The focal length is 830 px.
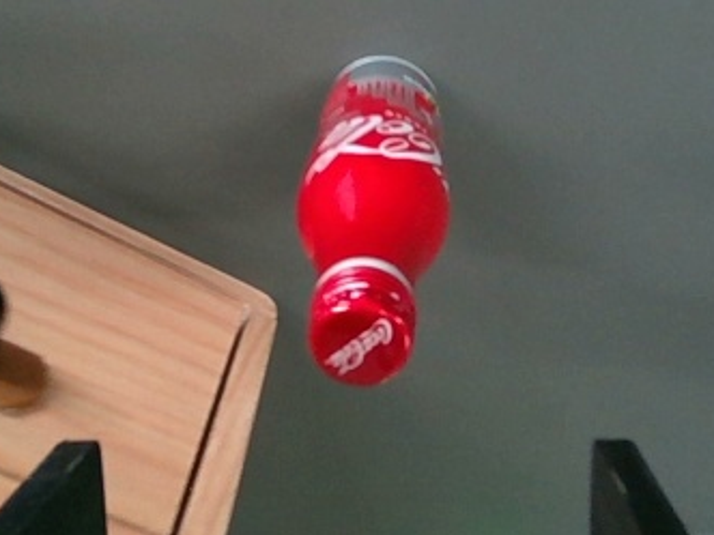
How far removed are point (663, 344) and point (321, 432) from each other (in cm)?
19.1

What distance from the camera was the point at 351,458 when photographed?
483 millimetres

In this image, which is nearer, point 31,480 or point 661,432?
point 31,480

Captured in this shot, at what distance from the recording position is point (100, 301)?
35.0 cm

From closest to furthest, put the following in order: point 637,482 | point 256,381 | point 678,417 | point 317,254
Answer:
point 637,482 → point 317,254 → point 256,381 → point 678,417

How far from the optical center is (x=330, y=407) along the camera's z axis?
18.34 inches

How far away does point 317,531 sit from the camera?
0.512 m

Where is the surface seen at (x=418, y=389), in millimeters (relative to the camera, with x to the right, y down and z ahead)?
(34, 65, 458)

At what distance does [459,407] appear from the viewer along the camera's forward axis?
1.519 ft

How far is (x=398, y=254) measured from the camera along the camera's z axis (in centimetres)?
24.8

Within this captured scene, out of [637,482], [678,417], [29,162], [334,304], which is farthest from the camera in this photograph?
[678,417]

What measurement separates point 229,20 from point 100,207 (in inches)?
4.56

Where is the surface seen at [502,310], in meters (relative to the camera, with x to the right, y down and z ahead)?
(0.075, 0.021, 0.431)

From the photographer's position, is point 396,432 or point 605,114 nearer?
point 605,114

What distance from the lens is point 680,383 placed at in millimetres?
450

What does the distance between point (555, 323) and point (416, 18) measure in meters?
0.177

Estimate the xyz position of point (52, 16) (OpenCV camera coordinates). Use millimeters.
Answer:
(-136, -112, 363)

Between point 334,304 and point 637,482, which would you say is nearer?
point 637,482

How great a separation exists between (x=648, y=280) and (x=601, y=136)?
3.33 inches

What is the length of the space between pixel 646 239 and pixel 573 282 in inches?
1.66

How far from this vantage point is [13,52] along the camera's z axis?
1.221 feet

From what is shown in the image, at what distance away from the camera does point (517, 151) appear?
38.7 centimetres
